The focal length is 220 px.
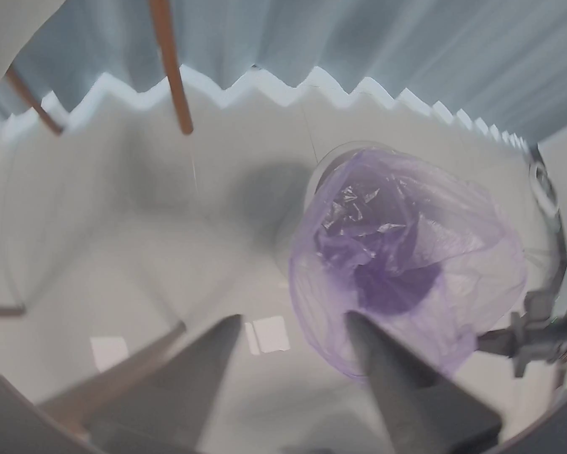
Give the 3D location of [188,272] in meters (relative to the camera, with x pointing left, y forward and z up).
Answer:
(0.182, 0.397, -0.089)

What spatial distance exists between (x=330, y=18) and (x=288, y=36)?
0.352ft

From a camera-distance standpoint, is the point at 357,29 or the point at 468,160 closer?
the point at 357,29

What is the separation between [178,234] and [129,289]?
146 millimetres

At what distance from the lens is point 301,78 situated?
492 millimetres

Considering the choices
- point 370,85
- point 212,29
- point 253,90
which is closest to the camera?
point 212,29

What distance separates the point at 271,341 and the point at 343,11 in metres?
0.750

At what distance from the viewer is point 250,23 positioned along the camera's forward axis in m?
0.339

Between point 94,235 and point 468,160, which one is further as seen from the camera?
point 468,160

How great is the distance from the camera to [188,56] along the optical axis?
409mm

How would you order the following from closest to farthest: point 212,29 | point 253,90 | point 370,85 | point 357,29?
point 212,29 < point 357,29 < point 253,90 < point 370,85

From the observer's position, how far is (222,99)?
0.495 metres

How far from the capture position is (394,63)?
1.687 ft

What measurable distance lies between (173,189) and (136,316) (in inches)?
10.26

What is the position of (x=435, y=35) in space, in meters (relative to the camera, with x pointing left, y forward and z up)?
(-0.418, 0.375, 0.512)

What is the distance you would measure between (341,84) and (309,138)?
22.3 centimetres

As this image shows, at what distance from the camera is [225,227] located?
434mm

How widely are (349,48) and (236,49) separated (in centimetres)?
29.9

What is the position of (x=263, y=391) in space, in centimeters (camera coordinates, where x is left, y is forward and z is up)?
(4.0, 37.3, -32.2)

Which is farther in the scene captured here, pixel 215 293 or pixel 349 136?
pixel 349 136

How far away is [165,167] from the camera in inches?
16.78

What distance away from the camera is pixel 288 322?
0.419 m

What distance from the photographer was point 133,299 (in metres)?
0.360
